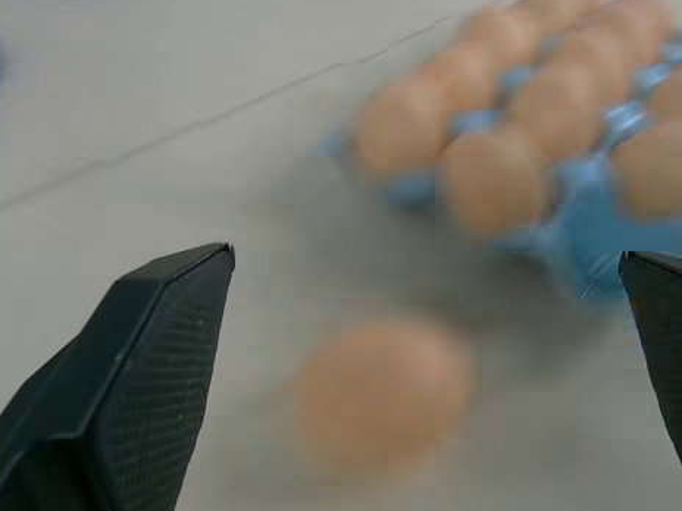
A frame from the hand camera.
shallower of pixel (490,110) and pixel (172,259)	pixel (172,259)
shallower of pixel (156,505) and pixel (548,15)	pixel (156,505)
shallower of pixel (169,498) and pixel (429,88)	pixel (169,498)
line length pixel (169,498) to pixel (429,88)	19.1 cm
sensor-to-pixel (491,37) distance	26.9 cm
range pixel (172,259) to pixel (491,37)	23.0 cm
